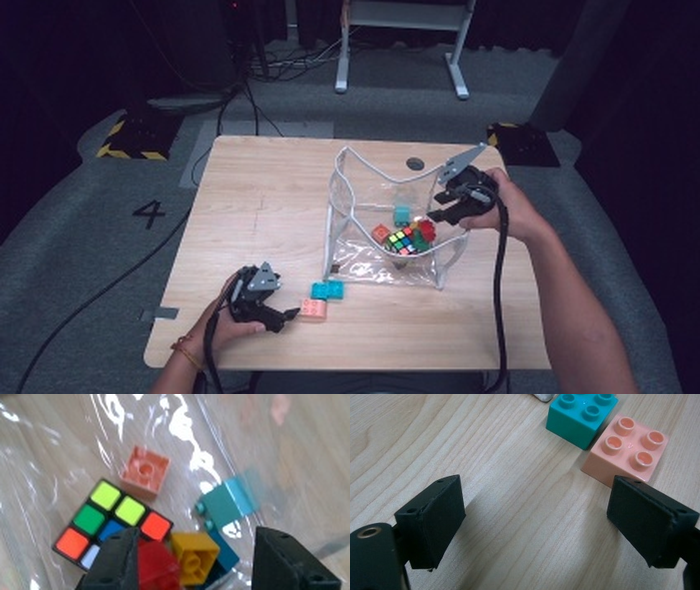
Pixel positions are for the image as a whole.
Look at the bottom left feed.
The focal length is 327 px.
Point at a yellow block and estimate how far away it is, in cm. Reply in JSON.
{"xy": [195, 556], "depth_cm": 21.3}
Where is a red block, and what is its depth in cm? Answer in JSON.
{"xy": [157, 580], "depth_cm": 17.6}
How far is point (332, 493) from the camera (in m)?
0.300
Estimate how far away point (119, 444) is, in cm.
27.6
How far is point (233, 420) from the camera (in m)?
0.300
